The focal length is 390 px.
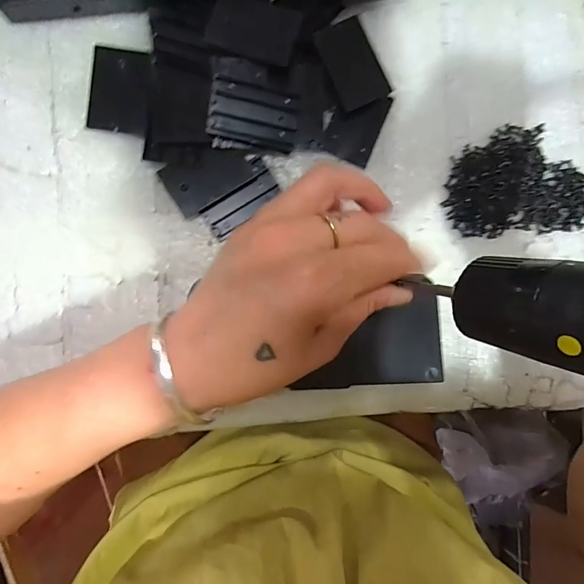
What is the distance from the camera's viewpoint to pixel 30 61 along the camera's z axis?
0.813ft

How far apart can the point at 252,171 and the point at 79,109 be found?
0.117 metres

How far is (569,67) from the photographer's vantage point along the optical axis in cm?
28.2

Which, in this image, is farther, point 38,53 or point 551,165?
point 551,165

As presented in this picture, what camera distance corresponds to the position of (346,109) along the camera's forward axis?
25.8 centimetres

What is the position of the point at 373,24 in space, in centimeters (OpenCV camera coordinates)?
(5.6, -18.2, 26.4)

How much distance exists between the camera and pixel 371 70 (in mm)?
259

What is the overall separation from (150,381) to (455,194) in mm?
234

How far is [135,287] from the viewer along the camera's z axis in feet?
0.839

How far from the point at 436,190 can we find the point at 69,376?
25.3cm

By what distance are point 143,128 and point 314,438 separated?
0.265 m

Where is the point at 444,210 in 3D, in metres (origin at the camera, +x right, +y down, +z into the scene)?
(0.108, -0.058, 0.276)

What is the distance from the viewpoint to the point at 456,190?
275mm

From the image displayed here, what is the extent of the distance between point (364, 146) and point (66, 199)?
0.200m

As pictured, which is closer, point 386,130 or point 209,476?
point 386,130

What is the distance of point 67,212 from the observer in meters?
0.251

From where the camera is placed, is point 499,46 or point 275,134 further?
point 499,46

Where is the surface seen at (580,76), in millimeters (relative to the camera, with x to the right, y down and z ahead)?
(211, -157, 285)

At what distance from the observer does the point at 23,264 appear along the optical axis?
24.8 cm

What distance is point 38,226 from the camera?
0.815ft

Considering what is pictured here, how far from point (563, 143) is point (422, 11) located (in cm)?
13.8
